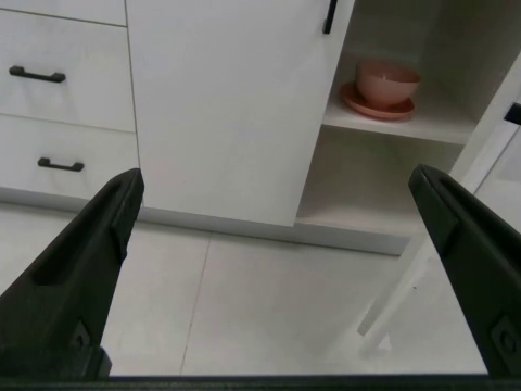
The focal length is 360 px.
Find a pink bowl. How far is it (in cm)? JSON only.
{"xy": [386, 82], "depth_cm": 74.4}
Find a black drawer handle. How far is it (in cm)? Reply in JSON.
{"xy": [17, 71], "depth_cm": 68.4}
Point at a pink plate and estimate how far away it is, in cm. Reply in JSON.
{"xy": [391, 113], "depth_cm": 76.8}
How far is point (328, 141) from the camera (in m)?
1.146
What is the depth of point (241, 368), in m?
0.727
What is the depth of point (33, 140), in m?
0.797
